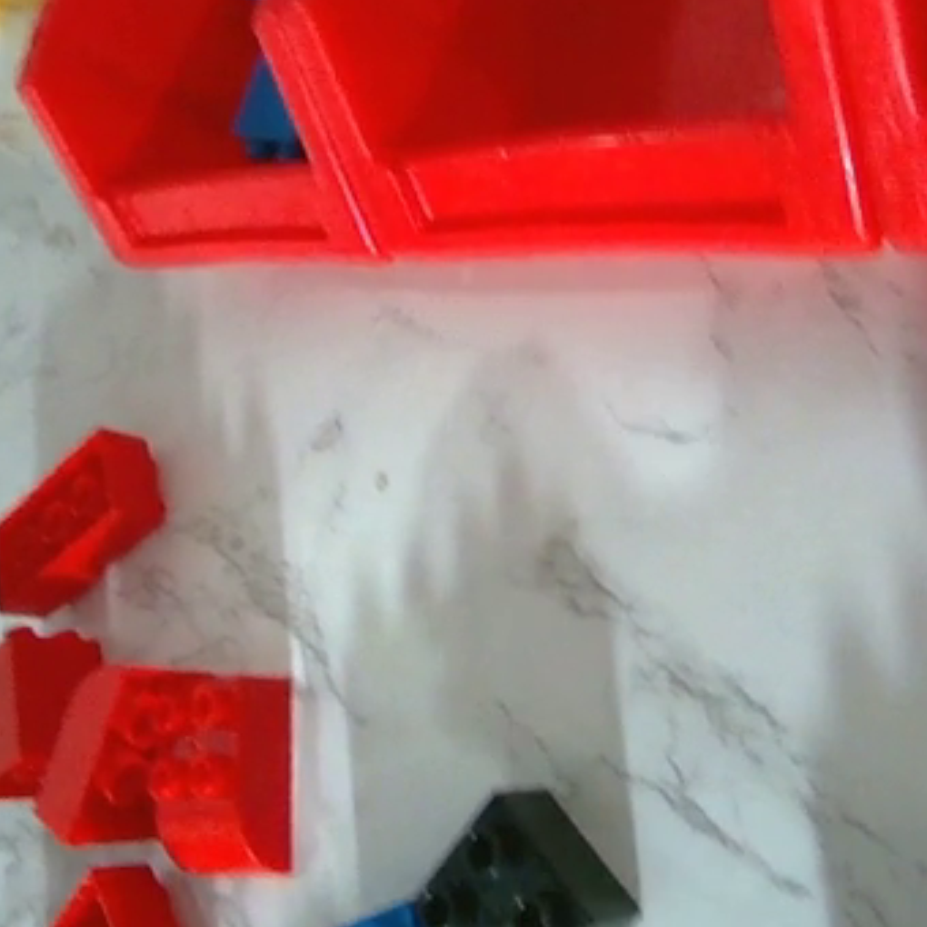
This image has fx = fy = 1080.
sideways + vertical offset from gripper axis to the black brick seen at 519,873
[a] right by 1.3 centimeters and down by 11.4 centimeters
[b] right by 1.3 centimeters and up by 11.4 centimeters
a
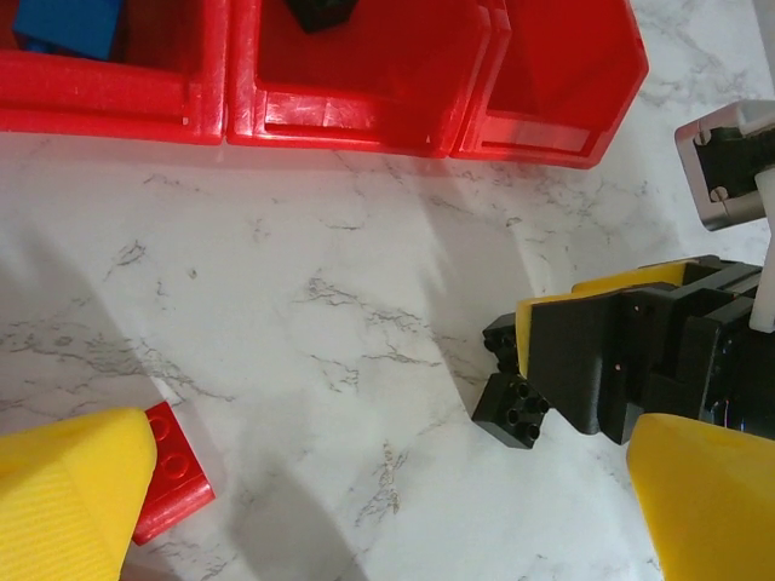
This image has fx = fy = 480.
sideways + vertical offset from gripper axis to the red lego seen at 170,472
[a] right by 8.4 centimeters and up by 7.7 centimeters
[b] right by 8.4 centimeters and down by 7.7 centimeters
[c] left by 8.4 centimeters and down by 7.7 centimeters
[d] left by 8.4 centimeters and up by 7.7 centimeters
c
